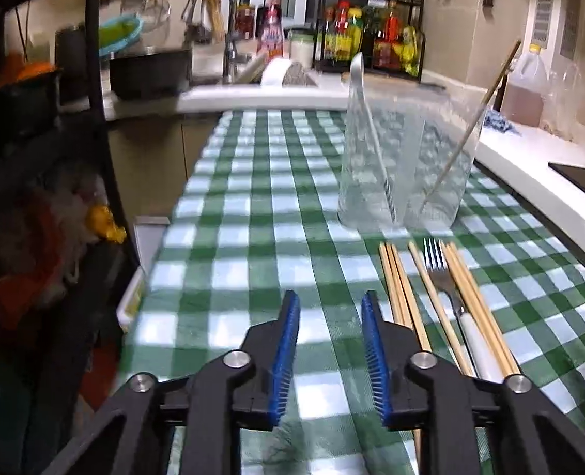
The distance from the camera to the point at (525, 401) is 2 inches.
Looking through the camera, the point at (298, 419) is about 7 inches away.
In camera coordinates, the point at (535, 375) has a depth of 7 inches.
Comparing how far the point at (211, 49) and the point at (434, 248) are from the camera, the farther is the point at (211, 49).
Taking depth into account, the point at (78, 258) and the point at (525, 401) are 36 inches apart.
The camera sees the point at (78, 258) at a depth of 28 inches.
The distance from the camera to the point at (90, 264) is 29 inches.
